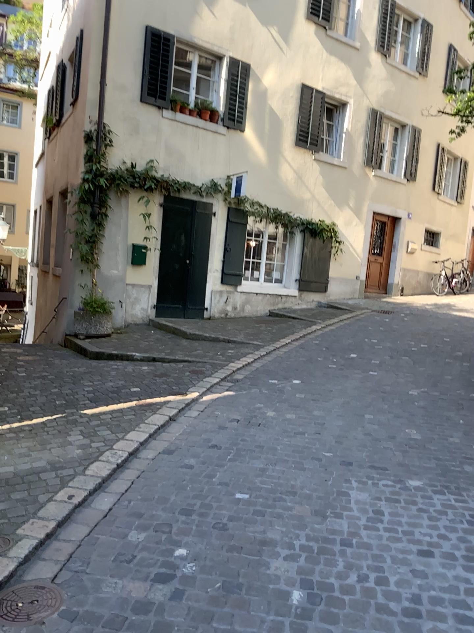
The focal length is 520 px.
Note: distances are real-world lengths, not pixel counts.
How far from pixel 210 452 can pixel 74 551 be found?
1491 mm

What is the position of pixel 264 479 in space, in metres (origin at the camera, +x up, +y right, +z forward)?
(-1.11, 0.18, 3.51)

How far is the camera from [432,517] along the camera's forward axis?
3111 mm

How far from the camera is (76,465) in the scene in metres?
3.53

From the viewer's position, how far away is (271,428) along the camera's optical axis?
14.9 feet

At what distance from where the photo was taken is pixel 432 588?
2420mm

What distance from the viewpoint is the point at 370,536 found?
285 cm

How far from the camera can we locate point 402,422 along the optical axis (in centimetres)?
484

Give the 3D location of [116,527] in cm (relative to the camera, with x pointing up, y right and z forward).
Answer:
(-115, -66, 283)

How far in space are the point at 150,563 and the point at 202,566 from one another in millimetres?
251

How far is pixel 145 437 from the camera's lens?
13.6ft

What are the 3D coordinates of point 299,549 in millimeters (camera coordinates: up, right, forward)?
(-1211, 314, 2697)

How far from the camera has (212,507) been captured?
311 centimetres

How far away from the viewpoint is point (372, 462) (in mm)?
3889

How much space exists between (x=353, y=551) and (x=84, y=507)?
1.52 metres
